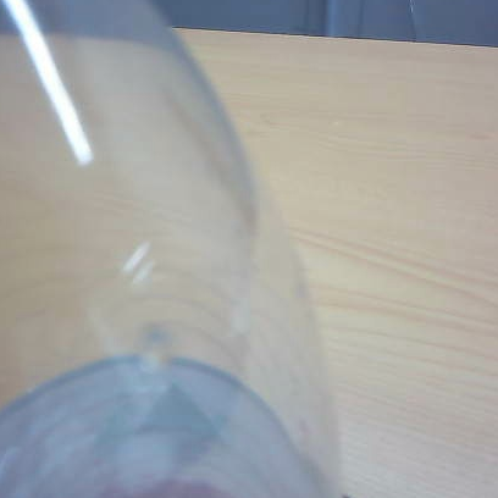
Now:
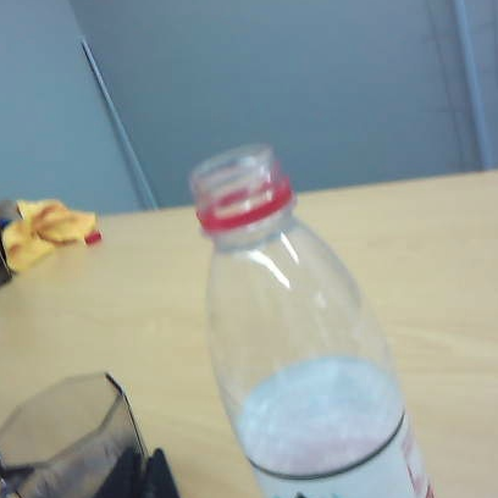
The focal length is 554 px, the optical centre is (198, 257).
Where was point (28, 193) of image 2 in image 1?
out of view
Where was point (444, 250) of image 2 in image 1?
[302, 130]
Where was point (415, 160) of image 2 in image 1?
[262, 16]
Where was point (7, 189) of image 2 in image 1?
out of view
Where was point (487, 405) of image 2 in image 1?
[345, 361]
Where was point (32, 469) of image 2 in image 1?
out of view
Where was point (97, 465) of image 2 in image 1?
out of view
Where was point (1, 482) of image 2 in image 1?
out of view
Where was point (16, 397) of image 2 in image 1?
out of view
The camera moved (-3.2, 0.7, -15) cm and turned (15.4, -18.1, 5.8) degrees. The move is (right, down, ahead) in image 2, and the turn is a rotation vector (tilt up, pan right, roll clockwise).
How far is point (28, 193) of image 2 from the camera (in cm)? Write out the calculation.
Same point in image 1: out of view, so can't triangulate
Depth by eye ≈ 238.4 cm
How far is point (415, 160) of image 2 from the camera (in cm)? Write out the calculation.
Same point in image 1: (262, 16)
Lens distortion: small
Corrected for the turn = (262, 16) rotated by (-15.4, 18.1, -5.8) degrees = (422, 153)
Parallax in x = 422 - 415 = 7 px, too small to triangulate
Depth by eye ≈ 197.2 cm
